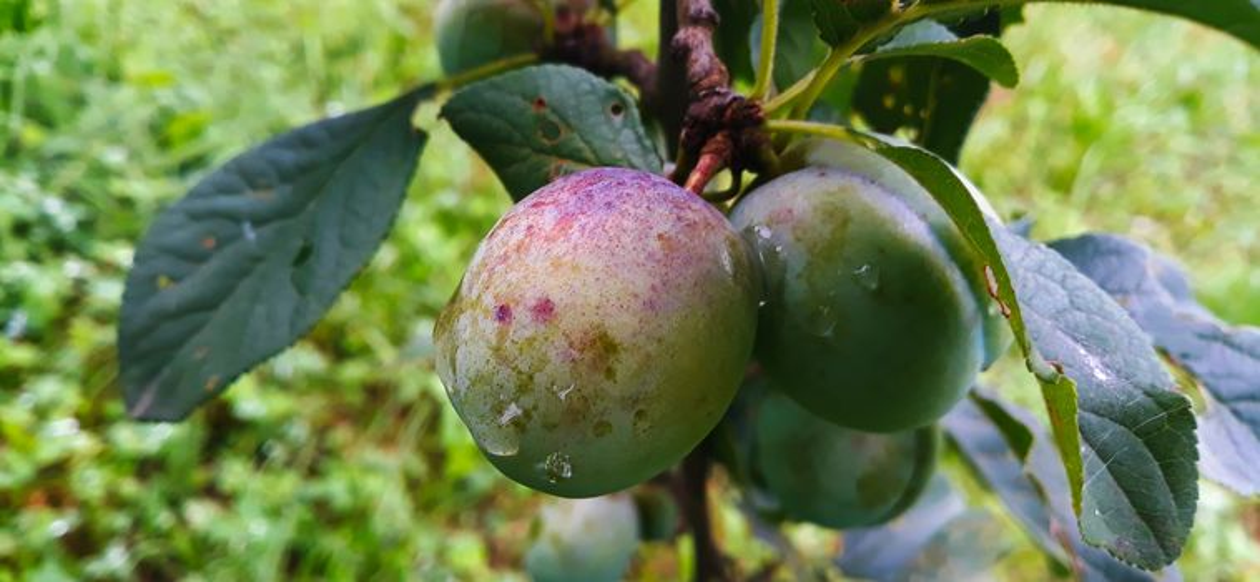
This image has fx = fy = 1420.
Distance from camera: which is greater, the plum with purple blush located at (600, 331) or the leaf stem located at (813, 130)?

leaf stem

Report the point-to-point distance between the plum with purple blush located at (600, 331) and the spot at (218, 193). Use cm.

12.1

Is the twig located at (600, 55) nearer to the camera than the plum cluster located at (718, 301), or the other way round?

plum cluster

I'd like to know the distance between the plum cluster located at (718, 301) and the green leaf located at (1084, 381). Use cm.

4.3

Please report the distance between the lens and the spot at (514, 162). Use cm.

20.3

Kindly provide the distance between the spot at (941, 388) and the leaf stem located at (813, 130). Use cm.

3.8

